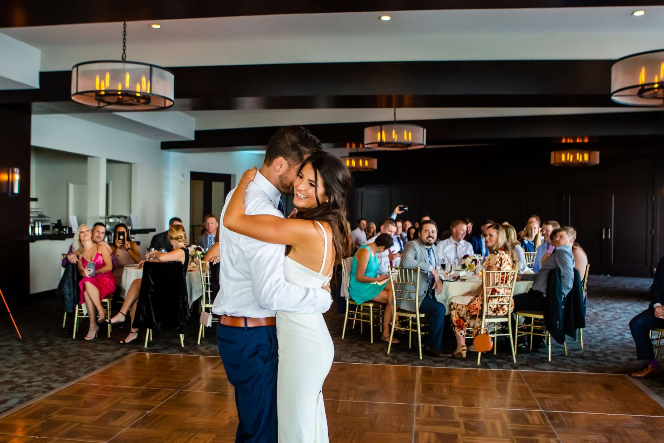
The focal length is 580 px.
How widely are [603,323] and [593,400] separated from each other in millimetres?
3819

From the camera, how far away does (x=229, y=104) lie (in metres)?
7.68

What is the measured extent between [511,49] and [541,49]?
35 cm

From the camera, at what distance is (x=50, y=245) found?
9.53 m

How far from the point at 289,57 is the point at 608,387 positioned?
4878 mm

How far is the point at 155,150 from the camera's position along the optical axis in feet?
41.4

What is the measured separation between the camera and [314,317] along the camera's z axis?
6.72ft

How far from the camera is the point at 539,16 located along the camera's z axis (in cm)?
599

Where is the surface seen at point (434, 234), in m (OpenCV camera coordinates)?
(1.11, 0.14, 6.32)

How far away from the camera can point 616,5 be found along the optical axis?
13.8 ft

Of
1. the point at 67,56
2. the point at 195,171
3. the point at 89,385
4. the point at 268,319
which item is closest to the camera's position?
the point at 268,319

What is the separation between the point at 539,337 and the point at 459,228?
166 cm

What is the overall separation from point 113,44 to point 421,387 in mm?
5382

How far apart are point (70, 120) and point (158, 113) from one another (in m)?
1.54

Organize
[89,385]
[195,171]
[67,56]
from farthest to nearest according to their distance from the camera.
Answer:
[195,171] > [67,56] > [89,385]

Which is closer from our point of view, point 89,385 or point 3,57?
point 89,385

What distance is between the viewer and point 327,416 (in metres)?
4.01

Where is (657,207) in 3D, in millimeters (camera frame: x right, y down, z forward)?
(7951, -353, 14346)

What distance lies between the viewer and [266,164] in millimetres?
2119

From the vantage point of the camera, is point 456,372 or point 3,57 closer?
point 456,372

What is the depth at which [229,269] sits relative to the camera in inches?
83.0

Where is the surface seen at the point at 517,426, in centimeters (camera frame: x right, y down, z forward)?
(122, 135, 387)
